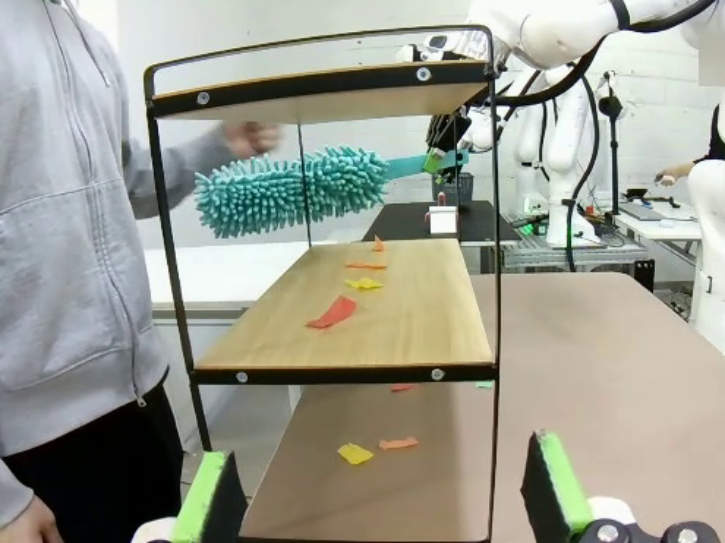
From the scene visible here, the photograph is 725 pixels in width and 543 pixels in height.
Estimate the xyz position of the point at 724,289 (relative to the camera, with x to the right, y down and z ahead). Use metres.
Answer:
(0.693, 0.025, 0.851)

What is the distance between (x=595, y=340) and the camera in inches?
28.81

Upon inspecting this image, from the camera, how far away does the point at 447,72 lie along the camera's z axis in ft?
0.89

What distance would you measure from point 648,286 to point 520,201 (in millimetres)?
1001

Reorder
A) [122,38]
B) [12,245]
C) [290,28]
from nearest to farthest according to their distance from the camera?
[12,245] < [122,38] < [290,28]

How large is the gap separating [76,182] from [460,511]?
51.4 centimetres

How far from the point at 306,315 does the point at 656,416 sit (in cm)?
40.4

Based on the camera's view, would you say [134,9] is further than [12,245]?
Yes

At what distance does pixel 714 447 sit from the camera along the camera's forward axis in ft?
1.45

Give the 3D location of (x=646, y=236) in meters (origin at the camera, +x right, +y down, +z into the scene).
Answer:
(1.119, -0.148, 1.887)

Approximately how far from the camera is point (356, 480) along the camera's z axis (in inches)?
18.17

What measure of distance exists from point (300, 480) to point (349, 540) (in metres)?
0.10

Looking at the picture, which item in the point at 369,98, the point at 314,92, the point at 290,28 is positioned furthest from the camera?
the point at 290,28

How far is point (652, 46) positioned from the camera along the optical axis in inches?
124.06

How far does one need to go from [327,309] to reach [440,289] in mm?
107

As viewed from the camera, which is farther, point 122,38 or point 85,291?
point 122,38

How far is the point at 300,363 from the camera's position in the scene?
33.4 centimetres

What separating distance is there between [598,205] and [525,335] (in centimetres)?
206.9

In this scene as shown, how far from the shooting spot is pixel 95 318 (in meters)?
0.54

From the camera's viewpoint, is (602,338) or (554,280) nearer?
(602,338)

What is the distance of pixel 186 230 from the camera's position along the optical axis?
2.17 meters

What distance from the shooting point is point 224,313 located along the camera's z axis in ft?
3.53

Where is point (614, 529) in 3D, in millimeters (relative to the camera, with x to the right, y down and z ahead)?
(50, 49, 86)
